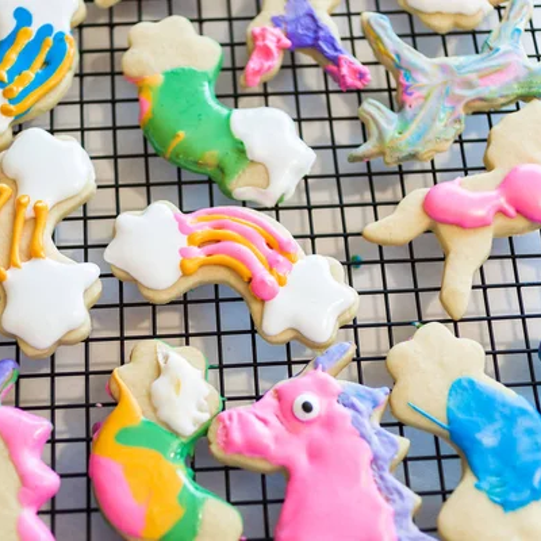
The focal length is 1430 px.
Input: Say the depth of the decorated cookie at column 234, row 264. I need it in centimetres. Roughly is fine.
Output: 51 cm
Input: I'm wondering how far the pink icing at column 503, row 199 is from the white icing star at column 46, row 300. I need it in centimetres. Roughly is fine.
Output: 17 cm
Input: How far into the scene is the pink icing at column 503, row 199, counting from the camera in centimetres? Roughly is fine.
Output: 52 cm
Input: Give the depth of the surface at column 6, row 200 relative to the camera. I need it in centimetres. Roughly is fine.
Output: 52 cm
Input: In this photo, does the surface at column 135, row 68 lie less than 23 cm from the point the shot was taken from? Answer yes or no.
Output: no
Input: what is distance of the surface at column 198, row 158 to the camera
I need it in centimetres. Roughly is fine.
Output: 53 cm
